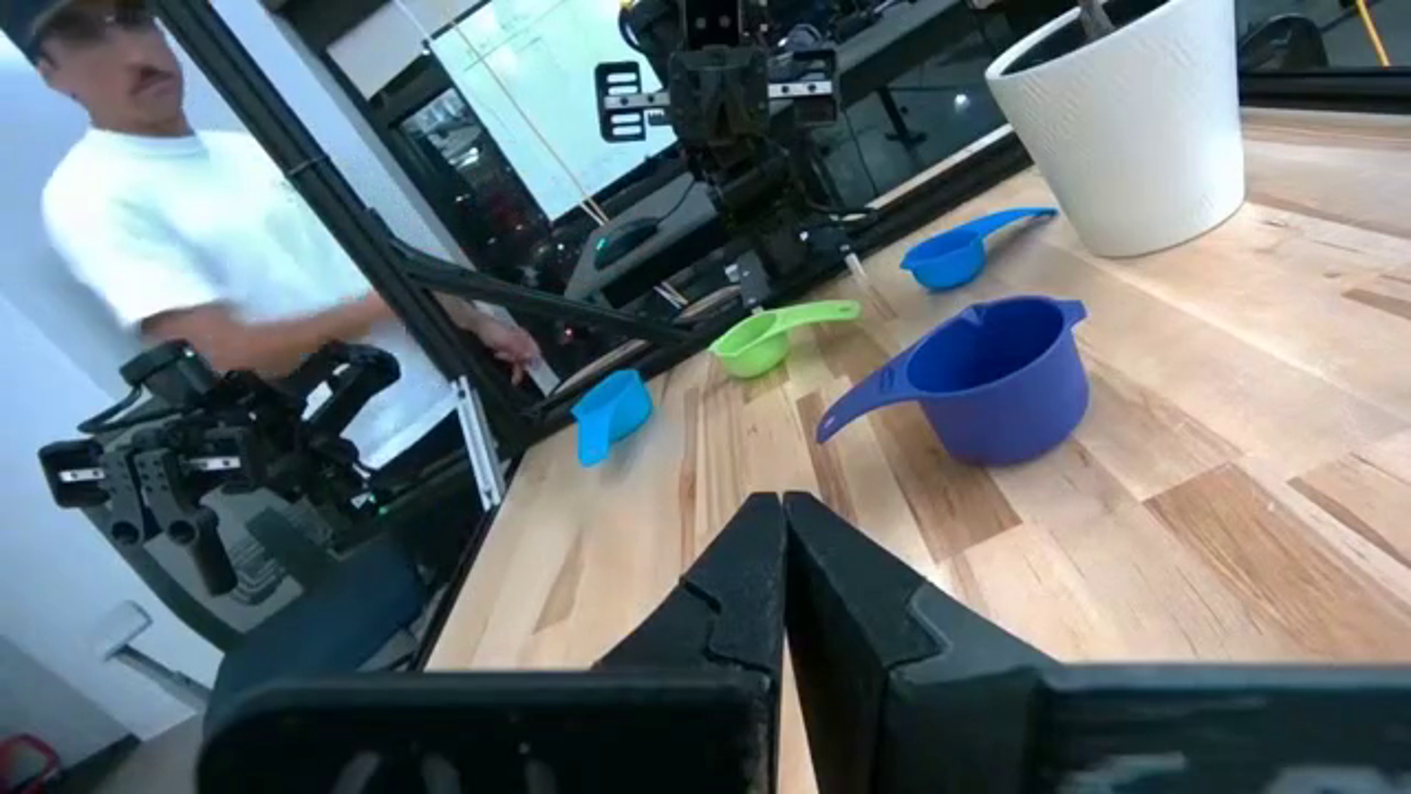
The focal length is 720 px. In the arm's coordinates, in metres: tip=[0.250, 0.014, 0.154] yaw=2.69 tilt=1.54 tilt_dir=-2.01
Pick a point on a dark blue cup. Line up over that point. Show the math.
Dark blue cup: pixel (1026, 378)
Where the gripper would land: below the picture
Offset right in the picture ≈ 0.085 m
Offset up in the picture ≈ 0.211 m
Picture right, in the arm's axes = (cos(yaw), sin(yaw)) = (cos(2.69), sin(2.69)) = (-0.900, 0.436)
Picture up, in the arm's axes = (-sin(yaw), cos(yaw)) = (-0.436, -0.900)
Move = offset right × picture right + offset up × picture up = 0.085 × (-0.900, 0.436) + 0.211 × (-0.436, -0.900) = (-0.168, -0.153) m
Target = tip + move = (0.250, 0.014) + (-0.168, -0.153) = (0.082, -0.139) m
Distance to move = √((-0.168)² + (-0.153)²) = 0.227 m
Lined up before the move (within 0.02 m)? 0.227 ≥ 0.02, so no
